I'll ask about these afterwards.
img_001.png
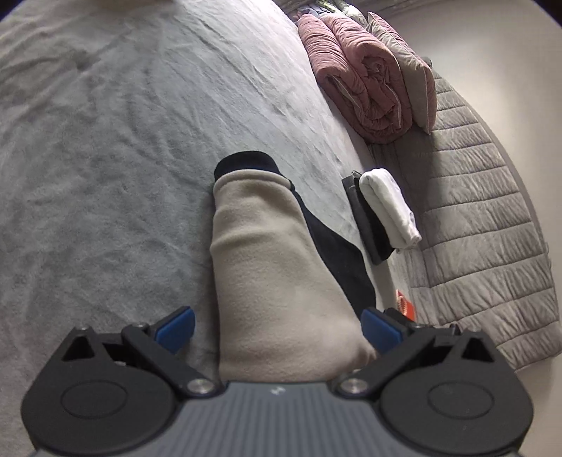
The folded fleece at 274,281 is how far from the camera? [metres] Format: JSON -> {"value_m": 0.158}
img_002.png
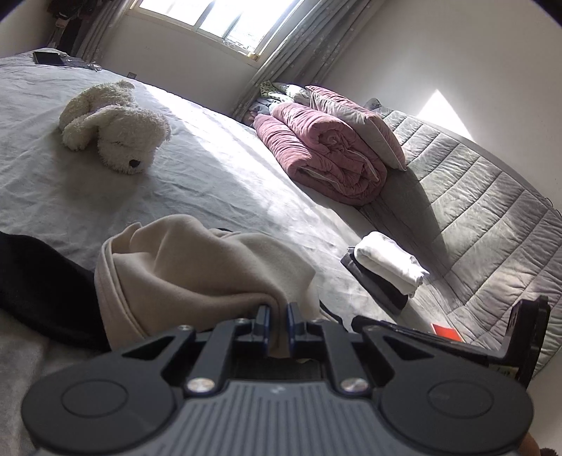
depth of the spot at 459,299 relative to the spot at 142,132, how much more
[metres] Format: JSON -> {"value_m": 0.406}
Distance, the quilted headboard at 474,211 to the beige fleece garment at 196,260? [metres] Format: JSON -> {"value_m": 1.114}
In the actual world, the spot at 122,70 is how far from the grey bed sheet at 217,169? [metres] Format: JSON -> {"value_m": 2.113}
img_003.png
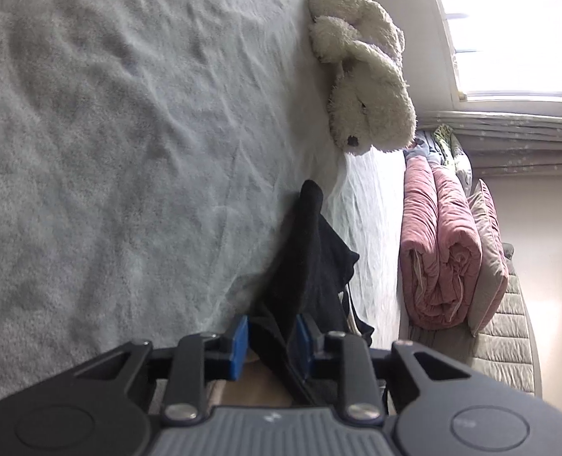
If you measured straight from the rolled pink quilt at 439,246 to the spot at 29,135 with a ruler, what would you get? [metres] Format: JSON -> {"value_m": 1.120}
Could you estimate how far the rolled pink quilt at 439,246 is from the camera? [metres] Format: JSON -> {"value_m": 0.992}
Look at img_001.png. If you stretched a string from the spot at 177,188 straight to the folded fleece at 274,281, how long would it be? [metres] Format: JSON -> {"value_m": 0.092}
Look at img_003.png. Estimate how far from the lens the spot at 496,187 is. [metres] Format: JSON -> {"value_m": 2.091}
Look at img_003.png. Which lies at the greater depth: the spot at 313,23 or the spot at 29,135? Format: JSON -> {"value": "spot at 313,23"}
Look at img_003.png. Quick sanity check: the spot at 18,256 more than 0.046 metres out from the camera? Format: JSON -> {"value": true}
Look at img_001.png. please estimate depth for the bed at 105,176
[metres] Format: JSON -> {"value_m": 0.123}
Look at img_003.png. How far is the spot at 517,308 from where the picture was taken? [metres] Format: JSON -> {"value_m": 1.186}
